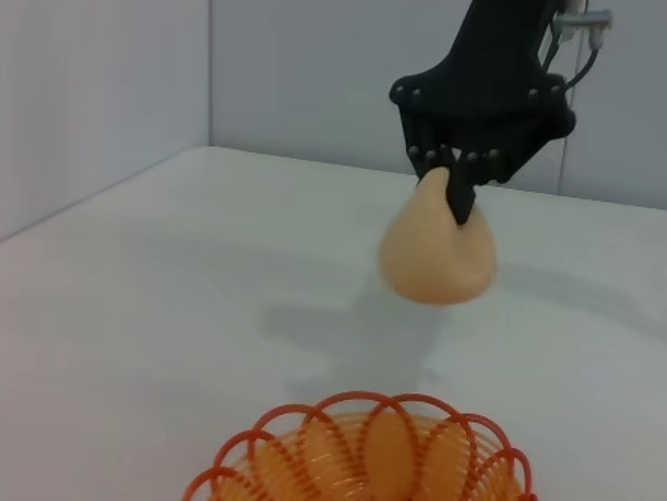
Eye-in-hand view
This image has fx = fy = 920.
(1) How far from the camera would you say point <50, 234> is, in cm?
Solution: 73.2 centimetres
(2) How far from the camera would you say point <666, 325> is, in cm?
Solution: 65.3 centimetres
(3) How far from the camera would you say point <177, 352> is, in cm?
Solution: 57.2 centimetres
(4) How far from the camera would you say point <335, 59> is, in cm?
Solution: 93.2 centimetres
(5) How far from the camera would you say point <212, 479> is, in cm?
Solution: 37.4 centimetres
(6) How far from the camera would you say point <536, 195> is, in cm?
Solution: 92.4 centimetres
